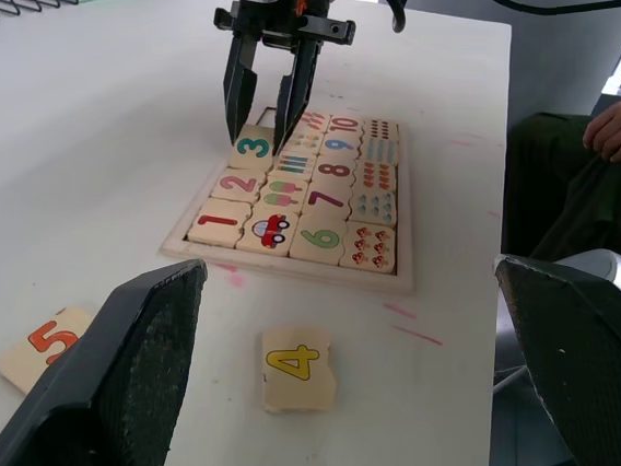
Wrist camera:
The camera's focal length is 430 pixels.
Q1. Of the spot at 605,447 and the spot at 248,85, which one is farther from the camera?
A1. That would be the spot at 248,85.

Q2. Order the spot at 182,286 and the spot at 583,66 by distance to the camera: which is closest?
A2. The spot at 182,286 sits closer.

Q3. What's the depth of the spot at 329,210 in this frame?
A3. It's 9.9 inches away.

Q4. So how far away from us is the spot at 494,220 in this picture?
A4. Depth: 10.6 inches.

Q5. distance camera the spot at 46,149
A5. The camera is 11.4 inches from the spot at 46,149.

